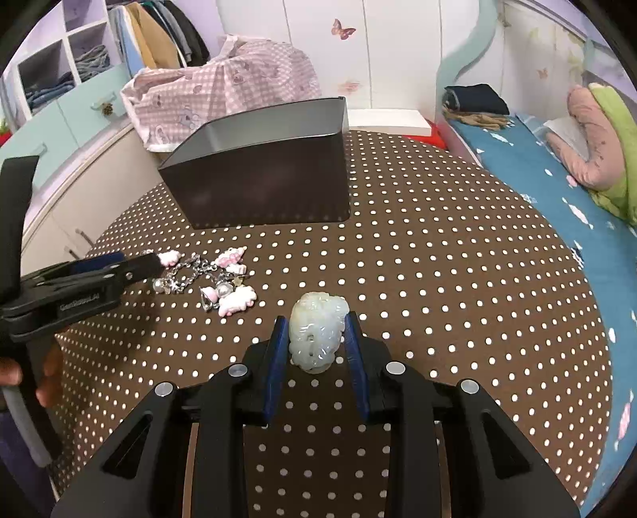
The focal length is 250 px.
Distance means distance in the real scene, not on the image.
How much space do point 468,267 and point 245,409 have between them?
0.484ft

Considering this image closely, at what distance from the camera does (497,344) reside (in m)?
0.104

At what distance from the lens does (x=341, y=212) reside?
6.78 inches

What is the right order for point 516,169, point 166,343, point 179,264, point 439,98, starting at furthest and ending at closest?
point 439,98 > point 516,169 > point 179,264 > point 166,343

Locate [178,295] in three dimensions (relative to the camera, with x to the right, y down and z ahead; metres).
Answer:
(-0.100, 0.022, 0.163)

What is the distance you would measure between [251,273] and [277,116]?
0.495 ft

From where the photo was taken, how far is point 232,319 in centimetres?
14.3

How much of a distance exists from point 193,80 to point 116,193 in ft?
1.530

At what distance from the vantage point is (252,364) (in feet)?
0.260

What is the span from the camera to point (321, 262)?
0.523ft

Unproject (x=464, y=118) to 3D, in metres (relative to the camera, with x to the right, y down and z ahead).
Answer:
(0.719, -0.700, 0.860)

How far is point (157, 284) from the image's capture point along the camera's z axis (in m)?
0.162

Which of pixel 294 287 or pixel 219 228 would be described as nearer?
pixel 294 287

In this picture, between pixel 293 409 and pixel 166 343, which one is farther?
pixel 166 343

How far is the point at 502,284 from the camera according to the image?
12.5 centimetres

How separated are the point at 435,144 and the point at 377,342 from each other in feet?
3.922

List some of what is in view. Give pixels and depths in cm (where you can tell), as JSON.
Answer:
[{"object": "pale green jade pendant", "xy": [317, 336], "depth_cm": 11.6}, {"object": "counter", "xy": [438, 279], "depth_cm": 13.6}, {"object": "open dark box", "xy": [262, 175], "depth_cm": 15.2}, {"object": "charm bracelet", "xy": [218, 277]}, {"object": "bed", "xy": [557, 191]}]

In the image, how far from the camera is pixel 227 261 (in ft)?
0.536
